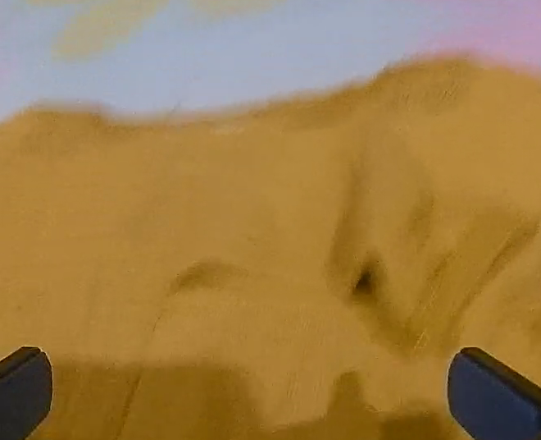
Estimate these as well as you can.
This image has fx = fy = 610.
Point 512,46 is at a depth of 32.9 cm.
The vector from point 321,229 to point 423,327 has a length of 6.4 cm.
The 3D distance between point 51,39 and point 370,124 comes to 30.2 cm.
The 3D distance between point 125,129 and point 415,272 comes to 20.4 cm.
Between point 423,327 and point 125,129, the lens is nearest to point 423,327.
